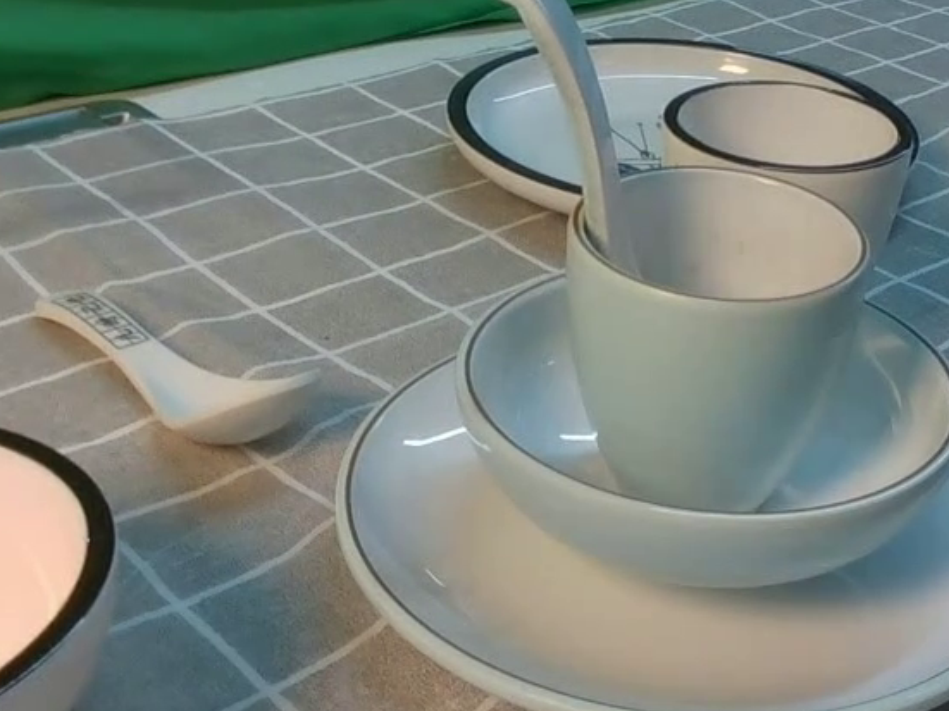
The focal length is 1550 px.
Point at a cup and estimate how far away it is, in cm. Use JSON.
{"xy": [715, 336], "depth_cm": 34.9}
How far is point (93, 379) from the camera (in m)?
0.460
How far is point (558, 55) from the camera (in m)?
0.355
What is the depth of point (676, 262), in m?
0.399
